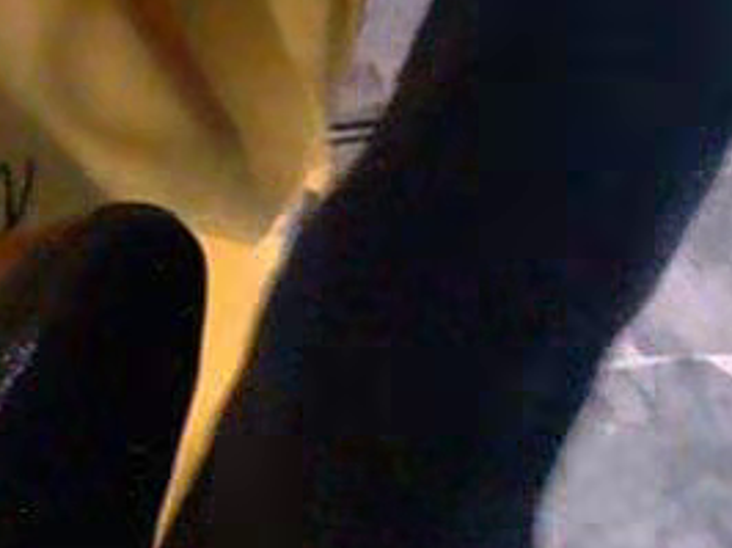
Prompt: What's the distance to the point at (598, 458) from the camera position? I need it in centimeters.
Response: 81.5

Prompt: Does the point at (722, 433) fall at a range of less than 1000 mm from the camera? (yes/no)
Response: yes

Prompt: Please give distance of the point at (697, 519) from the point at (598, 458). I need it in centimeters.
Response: 8.3

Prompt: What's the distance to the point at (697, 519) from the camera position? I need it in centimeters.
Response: 79.9

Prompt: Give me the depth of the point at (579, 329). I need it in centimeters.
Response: 6.9

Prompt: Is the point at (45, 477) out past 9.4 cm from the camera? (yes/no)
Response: no

